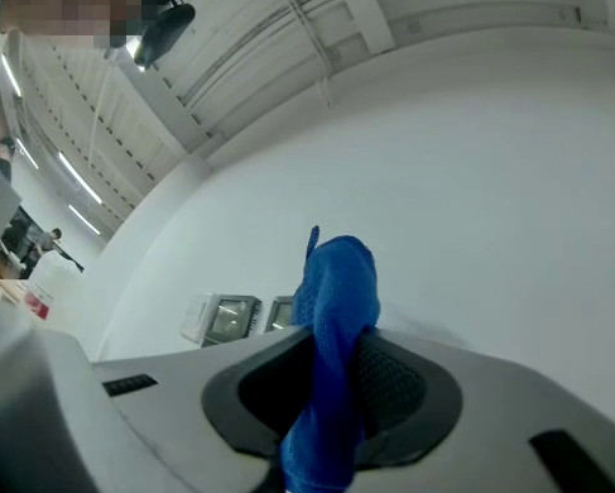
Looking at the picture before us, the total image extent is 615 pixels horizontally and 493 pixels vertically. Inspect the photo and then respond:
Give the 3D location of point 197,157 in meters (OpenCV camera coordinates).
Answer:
(-1.037, -0.795, 1.573)

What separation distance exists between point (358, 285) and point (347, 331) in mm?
26

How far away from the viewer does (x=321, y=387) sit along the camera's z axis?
89mm

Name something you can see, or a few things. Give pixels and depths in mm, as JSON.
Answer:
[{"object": "cloth", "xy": [337, 292], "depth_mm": 100}]

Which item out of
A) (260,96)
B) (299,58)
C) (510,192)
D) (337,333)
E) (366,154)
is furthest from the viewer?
(260,96)

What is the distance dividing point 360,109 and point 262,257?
1.947 ft

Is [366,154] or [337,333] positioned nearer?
[337,333]

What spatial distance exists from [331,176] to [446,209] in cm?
23.7

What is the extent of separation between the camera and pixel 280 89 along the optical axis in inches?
50.60

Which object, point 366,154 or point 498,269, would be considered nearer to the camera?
point 498,269

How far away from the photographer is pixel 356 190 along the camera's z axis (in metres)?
0.278

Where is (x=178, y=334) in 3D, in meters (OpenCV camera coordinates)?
(-0.264, 0.177, 0.344)

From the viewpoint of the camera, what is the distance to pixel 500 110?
179 mm

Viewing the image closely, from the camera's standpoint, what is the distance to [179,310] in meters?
0.397

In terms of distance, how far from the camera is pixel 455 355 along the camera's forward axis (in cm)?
6.1

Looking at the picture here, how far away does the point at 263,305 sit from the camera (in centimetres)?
24.6

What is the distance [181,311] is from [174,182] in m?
1.463

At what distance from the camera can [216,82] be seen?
4.338ft
